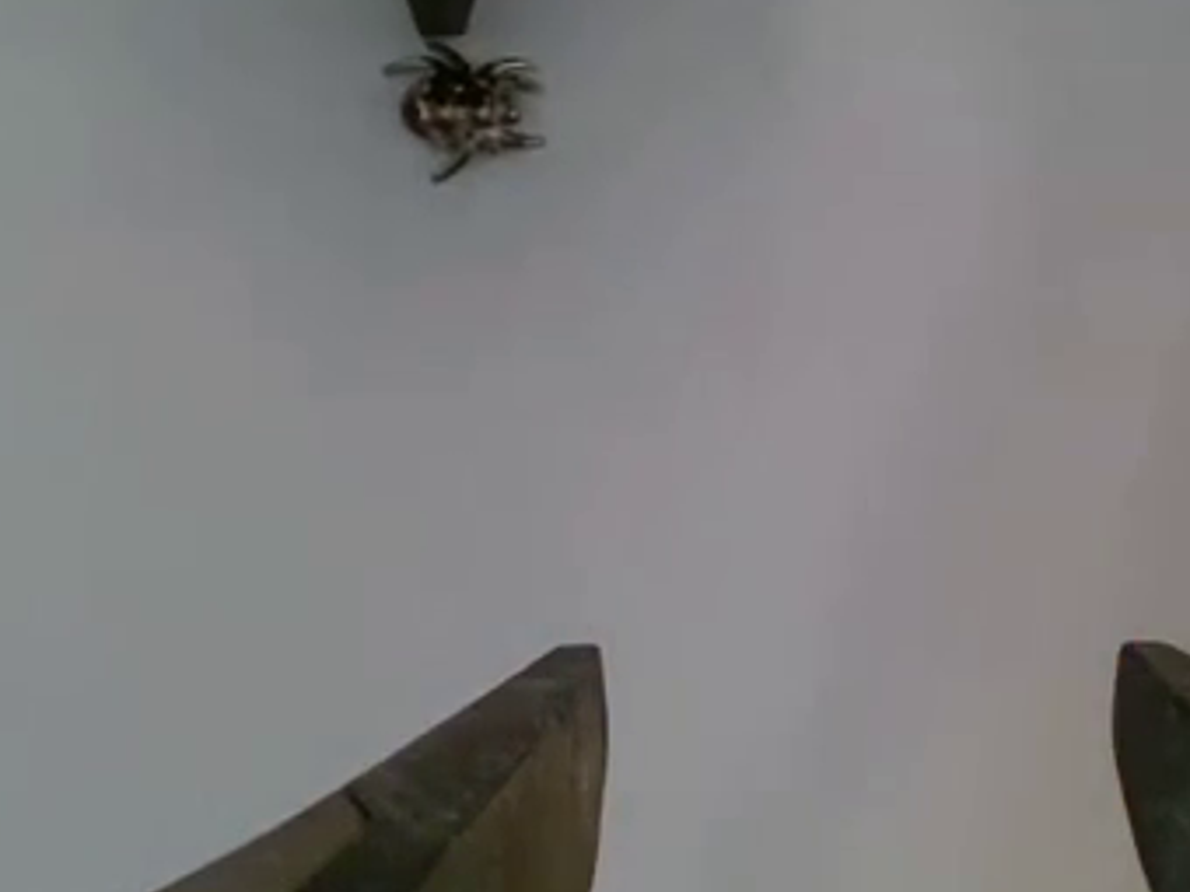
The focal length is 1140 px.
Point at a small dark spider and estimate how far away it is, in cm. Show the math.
Pixel: (463, 99)
Opposite edges: (403, 122), (535, 75)
Size in the image = sqrt((535 - 403)^2 + (122 - 75)^2) = 140 px
Actual size: about 2.8 cm
Depth = focal length * actual size / size in the image = 1140 * 2.8 / 140 = 22.8 cm
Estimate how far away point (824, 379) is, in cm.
23.4
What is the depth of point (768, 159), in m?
0.237
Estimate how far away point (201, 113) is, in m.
0.215
